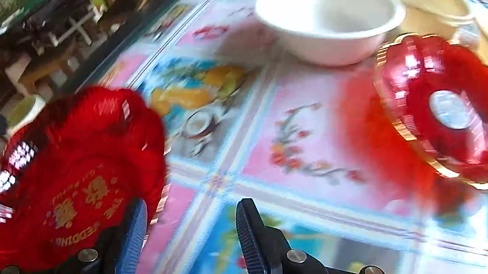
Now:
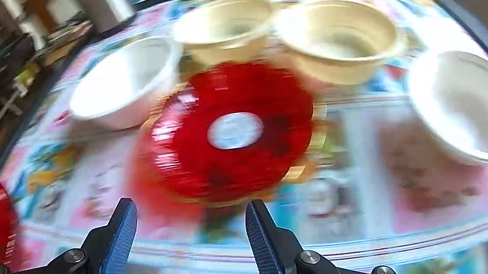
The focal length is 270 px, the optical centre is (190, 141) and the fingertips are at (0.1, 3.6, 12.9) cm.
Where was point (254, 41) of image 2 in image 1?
[455, 27]
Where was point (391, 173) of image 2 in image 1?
out of view
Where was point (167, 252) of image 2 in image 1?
[406, 233]
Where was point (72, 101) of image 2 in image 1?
[258, 9]
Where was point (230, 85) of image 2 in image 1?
[446, 62]
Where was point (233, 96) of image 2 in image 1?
[449, 74]
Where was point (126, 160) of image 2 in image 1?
[330, 104]
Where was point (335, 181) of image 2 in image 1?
out of view
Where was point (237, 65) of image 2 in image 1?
[453, 45]
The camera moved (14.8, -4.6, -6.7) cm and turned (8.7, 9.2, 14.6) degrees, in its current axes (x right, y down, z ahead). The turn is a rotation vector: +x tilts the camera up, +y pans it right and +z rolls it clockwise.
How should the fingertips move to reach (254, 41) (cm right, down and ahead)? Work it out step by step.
Same point in image 1: (455, 27)
Lens distortion: too large to triangulate
Depth ~ 29.2 cm
Right of the camera ~ 7.5 cm
Down from the camera ~ -11.6 cm
From the fingertips = (right, down, depth) - fingertips = (7.5, -11.6, 29.2) - (0.1, 3.6, 12.9) = (7.4, -15.2, 16.3) cm
Would closing now pinch that exact spot? no
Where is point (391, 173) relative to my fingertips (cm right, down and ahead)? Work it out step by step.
Same point in image 1: out of view, so can't triangulate
Depth ~ 17.0 cm
Right of the camera ~ 16.1 cm
Down from the camera ~ 2.5 cm
From the fingertips = (right, down, depth) - fingertips = (16.1, 2.5, 17.0) - (0.1, 3.6, 12.9) = (16.0, -1.1, 4.1) cm
Would closing now pinch that exact spot? no
